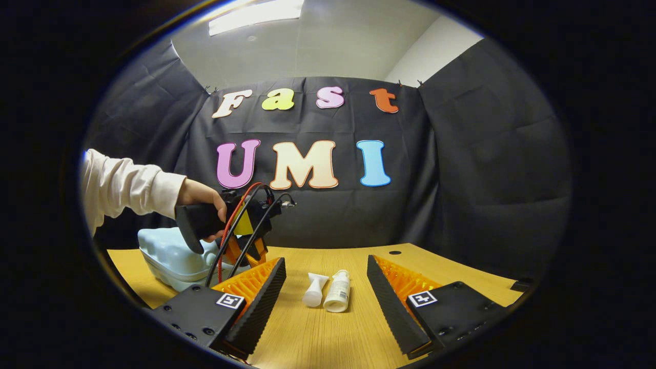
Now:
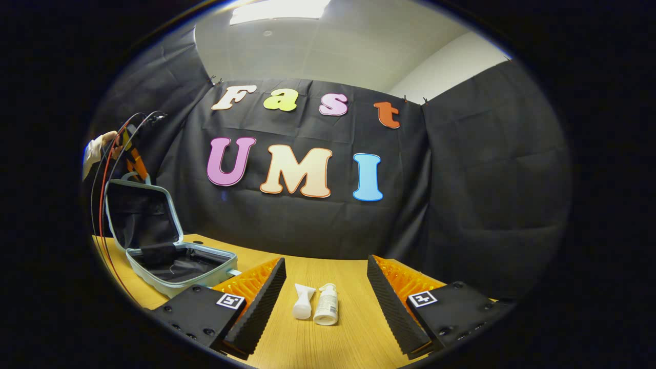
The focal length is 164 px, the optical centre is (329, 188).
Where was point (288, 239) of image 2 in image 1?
[302, 231]
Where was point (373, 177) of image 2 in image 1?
[379, 162]
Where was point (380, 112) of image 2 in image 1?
[376, 99]
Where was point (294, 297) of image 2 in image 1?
[306, 285]
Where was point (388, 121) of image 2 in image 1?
[386, 106]
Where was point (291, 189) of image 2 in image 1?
[299, 183]
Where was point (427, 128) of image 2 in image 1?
[426, 109]
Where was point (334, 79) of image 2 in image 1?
[327, 73]
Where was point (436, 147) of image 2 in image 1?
[438, 126]
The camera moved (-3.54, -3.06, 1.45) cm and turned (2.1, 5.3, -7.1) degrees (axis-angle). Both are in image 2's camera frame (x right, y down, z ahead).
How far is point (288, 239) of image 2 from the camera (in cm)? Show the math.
Match in image 1: (302, 231)
Lens distortion: too large to triangulate
Depth by eye ≈ 77.7 cm
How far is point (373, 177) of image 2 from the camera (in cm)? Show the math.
Match in image 1: (379, 162)
Lens distortion: small
With the camera's turn undone = (379, 162) rotated by (-2.1, -5.3, 7.1) degrees = (365, 174)
Parallax in x = 365 − 373 = -8 px, too small to triangulate
Depth by eye ≈ 93.9 cm
